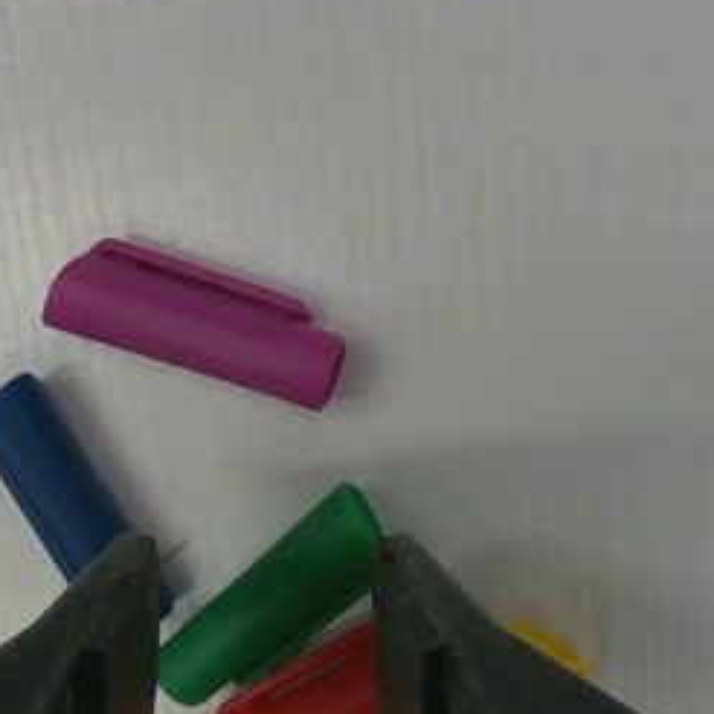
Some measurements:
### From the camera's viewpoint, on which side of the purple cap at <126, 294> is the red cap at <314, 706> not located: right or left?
left

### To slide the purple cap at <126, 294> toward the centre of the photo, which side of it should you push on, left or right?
left

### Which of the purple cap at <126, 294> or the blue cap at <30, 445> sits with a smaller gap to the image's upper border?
the purple cap

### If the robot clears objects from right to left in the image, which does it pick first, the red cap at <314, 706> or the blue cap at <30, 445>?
the red cap

